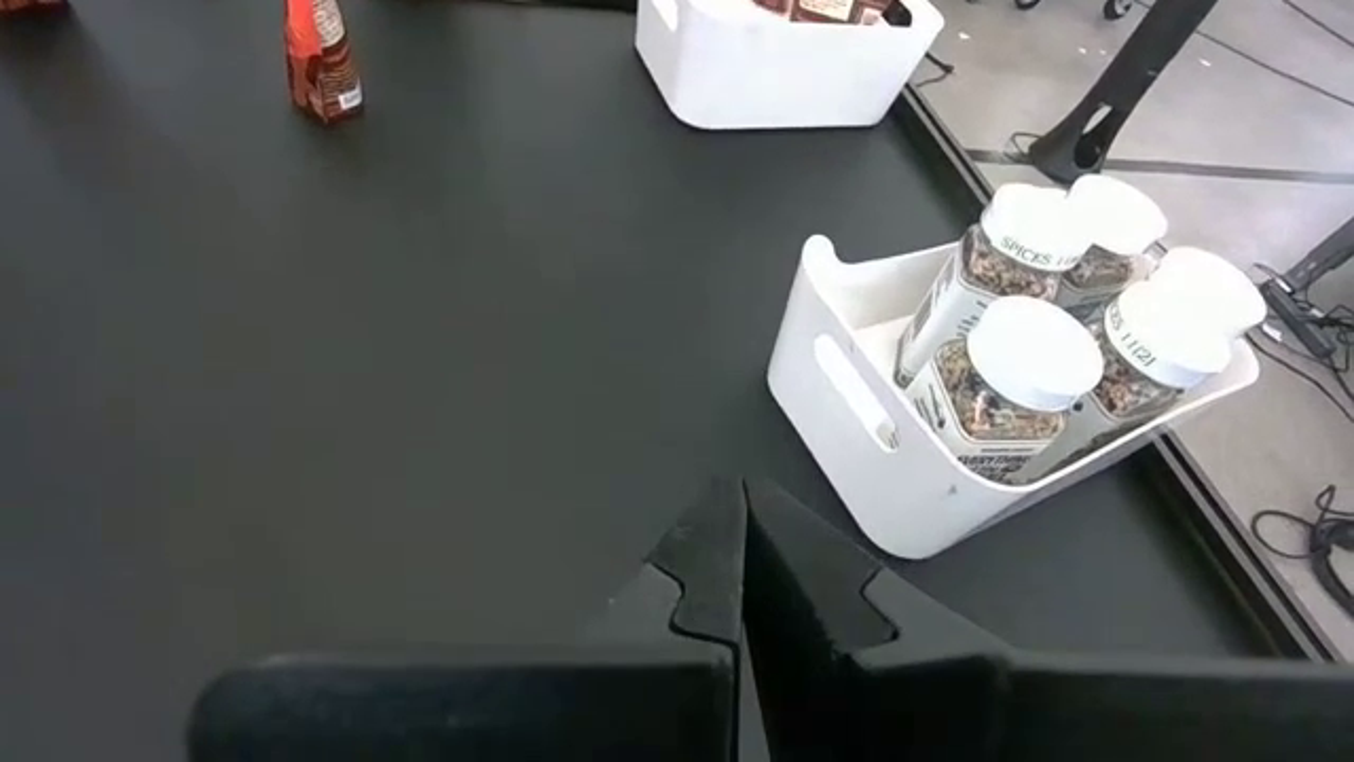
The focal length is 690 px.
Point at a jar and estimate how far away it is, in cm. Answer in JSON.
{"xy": [999, 384], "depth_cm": 24.2}
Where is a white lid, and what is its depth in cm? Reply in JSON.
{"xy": [1037, 358], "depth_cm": 24.2}
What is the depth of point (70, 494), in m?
0.250
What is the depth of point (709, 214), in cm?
42.9
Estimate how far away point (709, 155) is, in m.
0.467
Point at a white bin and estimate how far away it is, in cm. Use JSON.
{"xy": [749, 70], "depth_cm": 45.5}
